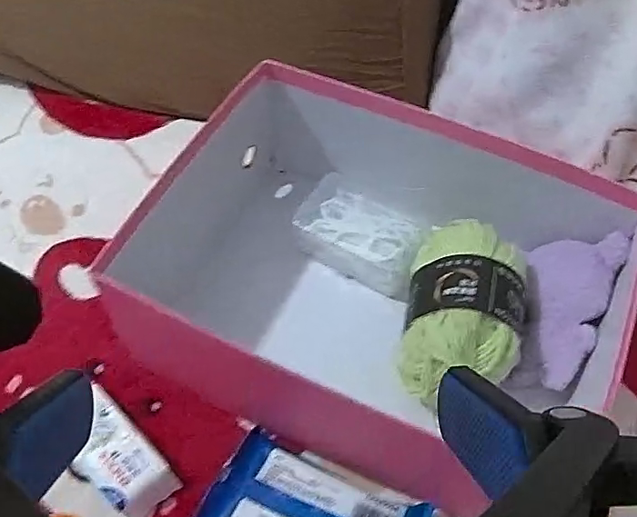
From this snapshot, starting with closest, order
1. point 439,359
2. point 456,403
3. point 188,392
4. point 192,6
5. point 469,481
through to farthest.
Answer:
1. point 456,403
2. point 469,481
3. point 439,359
4. point 188,392
5. point 192,6

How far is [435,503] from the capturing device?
14.80 inches

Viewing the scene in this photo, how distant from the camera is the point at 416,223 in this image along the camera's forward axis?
0.487 metres

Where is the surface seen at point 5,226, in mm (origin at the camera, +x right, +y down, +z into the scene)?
(-254, -24, 511)

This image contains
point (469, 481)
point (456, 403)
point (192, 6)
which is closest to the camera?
point (456, 403)

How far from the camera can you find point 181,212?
42.8 cm

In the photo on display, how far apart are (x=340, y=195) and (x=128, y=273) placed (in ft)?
0.584

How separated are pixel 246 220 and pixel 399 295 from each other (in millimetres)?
128

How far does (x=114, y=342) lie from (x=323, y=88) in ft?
0.739

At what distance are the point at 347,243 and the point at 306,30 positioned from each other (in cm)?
16.2

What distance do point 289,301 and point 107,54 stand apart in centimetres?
27.6

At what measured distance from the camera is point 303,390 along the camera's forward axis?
332 millimetres

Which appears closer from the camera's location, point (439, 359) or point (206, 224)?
point (439, 359)

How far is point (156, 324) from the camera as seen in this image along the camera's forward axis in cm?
36.2

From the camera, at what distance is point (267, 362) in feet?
1.069

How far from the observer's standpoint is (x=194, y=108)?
1.828 feet

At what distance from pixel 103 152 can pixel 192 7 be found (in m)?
0.147

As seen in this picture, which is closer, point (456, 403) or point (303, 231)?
point (456, 403)

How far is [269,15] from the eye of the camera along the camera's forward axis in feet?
1.610

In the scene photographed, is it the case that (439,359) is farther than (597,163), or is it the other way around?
(597,163)

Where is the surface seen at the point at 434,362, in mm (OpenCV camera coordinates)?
(67, 60, 385)

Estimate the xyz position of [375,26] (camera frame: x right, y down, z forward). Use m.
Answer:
(0.043, -0.169, 0.478)

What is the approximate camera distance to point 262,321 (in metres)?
0.459
